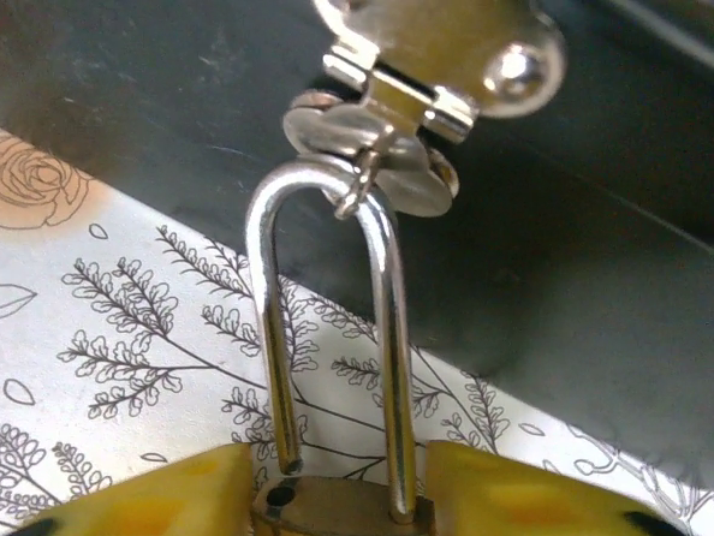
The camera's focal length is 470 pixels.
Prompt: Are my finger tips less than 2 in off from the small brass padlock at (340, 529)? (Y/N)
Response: Y.

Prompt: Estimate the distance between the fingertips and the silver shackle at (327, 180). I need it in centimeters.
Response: 5.8

